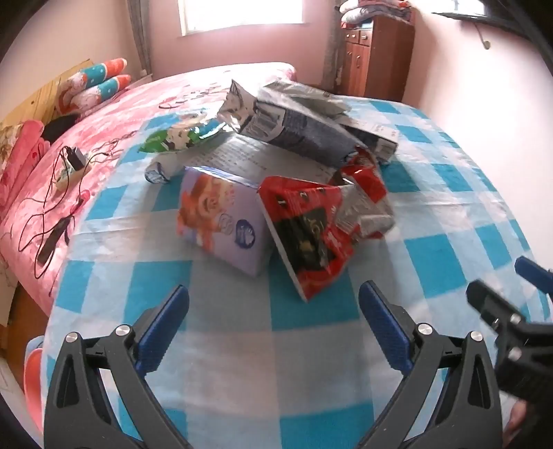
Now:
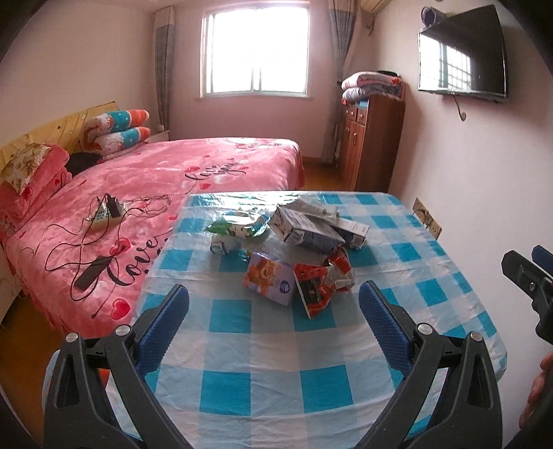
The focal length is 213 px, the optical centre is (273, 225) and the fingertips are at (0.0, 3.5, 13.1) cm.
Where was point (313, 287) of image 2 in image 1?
[309, 234]
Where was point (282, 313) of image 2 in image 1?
[249, 289]
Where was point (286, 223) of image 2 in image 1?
[245, 100]
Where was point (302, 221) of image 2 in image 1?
[283, 99]
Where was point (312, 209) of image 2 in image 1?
[303, 90]
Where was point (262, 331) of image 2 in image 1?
[209, 328]
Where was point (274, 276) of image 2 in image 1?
[222, 211]
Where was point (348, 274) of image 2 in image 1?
[383, 205]
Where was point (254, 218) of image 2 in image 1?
[206, 116]
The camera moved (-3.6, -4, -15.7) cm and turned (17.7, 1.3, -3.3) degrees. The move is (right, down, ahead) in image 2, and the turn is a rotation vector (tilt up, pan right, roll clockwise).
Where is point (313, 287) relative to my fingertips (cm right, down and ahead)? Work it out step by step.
Same point in image 1: (309, 234)
Lens distortion: too large to triangulate
Estimated depth ≈ 26.3 cm
Right of the camera ≈ 5.2 cm
Down from the camera ≈ 8.0 cm
From the fingertips = (right, down, depth) − fingertips = (5.2, 8.0, 26.3) − (0.0, 3.5, 13.1) = (5.2, 4.5, 13.2) cm
Between the fingers? no
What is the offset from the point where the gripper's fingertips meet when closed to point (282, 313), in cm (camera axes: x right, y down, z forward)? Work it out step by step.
Same point in image 1: (249, 289)
Lens distortion: too large to triangulate
Estimated depth ≈ 27.5 cm
Right of the camera ≈ 1.3 cm
Down from the camera ≈ 12.2 cm
From the fingertips = (right, down, depth) − fingertips = (1.3, 12.2, 27.5) − (0.0, 3.5, 13.1) = (1.3, 8.7, 14.4) cm
Between the fingers? no
